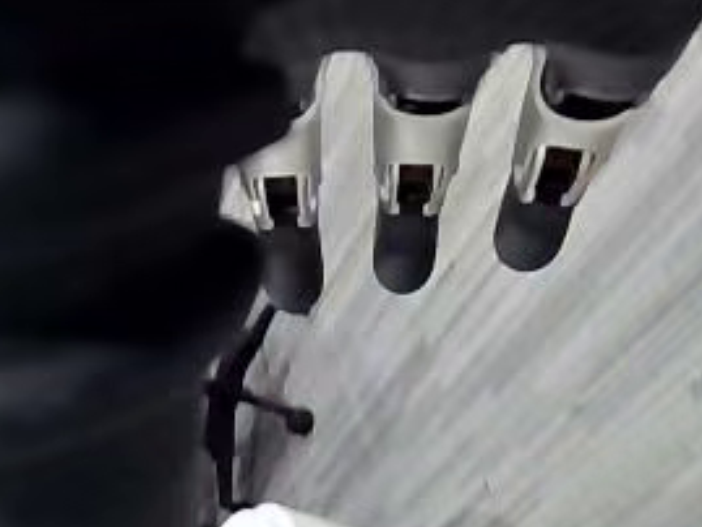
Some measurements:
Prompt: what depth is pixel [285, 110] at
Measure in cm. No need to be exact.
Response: The camera is 6 centimetres from pixel [285, 110].

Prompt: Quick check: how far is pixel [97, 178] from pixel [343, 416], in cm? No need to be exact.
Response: Just about 156 centimetres.

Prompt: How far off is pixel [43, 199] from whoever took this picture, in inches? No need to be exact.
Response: 2 inches.

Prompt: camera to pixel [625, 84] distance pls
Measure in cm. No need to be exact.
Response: The camera is 10 centimetres from pixel [625, 84].

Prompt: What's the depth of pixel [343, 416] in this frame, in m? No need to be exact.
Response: 1.58 metres, roughly.

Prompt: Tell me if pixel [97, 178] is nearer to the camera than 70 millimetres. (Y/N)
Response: Y.

